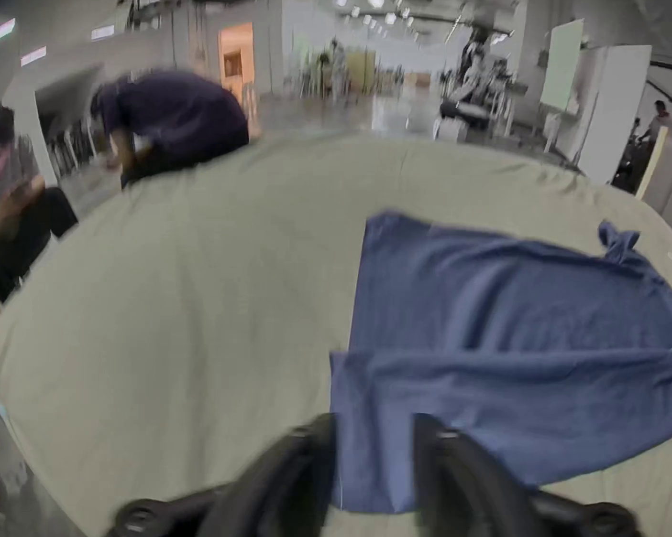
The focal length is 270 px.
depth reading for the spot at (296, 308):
28.8 centimetres
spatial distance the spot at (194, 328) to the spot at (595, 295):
52.4 centimetres
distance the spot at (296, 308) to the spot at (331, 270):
6.9 centimetres
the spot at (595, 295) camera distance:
26.3 centimetres
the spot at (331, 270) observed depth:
32.9 centimetres
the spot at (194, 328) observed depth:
27.6 centimetres
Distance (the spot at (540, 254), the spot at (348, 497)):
39.1 centimetres
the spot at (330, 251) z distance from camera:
35.9 centimetres
